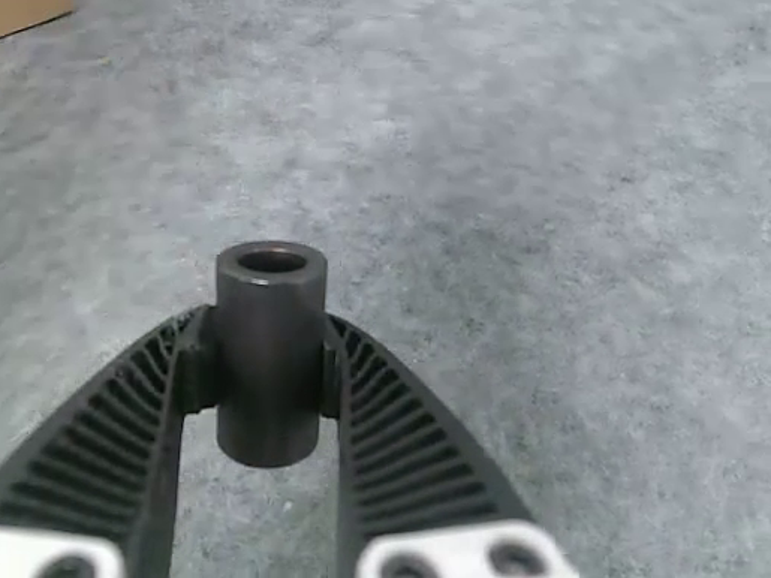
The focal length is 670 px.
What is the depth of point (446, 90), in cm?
31.4
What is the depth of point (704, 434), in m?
0.26
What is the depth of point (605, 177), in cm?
29.6
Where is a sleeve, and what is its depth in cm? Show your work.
Location: (270, 310)
Edge pixels: (270, 241), (270, 467)
Apparent size = 467 - 241 = 226 px
Actual size ~ 4.2 cm
Depth = focal length * actual size / apparent size = 670 * 4.2 / 226 = 12.5 cm
